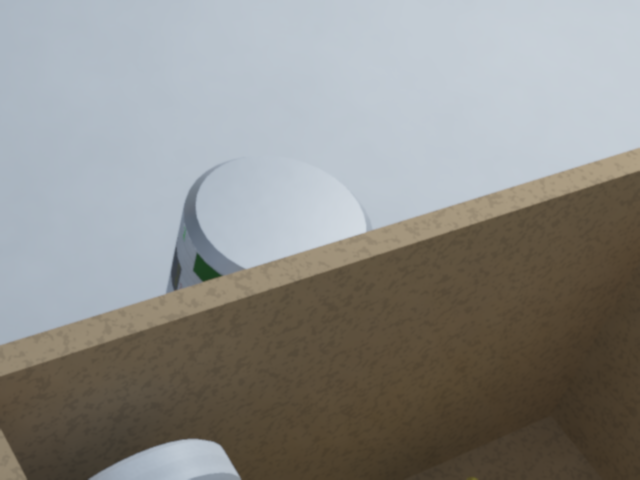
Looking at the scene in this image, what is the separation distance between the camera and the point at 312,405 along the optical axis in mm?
456

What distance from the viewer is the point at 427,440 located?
538 mm

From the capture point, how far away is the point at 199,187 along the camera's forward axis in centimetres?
49.6

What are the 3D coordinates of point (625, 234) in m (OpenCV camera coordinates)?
(0.117, -0.002, 0.498)

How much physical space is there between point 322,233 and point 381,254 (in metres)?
0.09

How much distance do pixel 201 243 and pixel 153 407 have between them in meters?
0.10

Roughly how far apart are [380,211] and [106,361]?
32.4cm

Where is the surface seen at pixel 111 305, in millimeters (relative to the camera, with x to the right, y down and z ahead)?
(-94, 30, 590)

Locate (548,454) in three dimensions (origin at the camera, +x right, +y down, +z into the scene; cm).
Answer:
(10.2, 9.6, 58.2)

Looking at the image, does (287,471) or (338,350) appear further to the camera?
(287,471)

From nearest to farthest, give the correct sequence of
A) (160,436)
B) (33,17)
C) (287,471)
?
(160,436) → (287,471) → (33,17)

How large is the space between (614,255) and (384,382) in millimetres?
106

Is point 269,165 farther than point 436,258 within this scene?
Yes

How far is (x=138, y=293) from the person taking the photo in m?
0.60

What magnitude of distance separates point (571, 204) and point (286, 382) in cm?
11.7

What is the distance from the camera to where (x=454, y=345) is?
485 mm

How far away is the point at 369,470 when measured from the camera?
20.74 inches

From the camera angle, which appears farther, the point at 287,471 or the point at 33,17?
the point at 33,17

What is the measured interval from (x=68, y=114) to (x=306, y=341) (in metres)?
0.30

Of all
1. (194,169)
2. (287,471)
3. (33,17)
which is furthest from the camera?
(33,17)

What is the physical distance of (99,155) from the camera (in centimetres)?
65.5

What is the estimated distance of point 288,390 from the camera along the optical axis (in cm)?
43.8

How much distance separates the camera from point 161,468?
14.04 inches
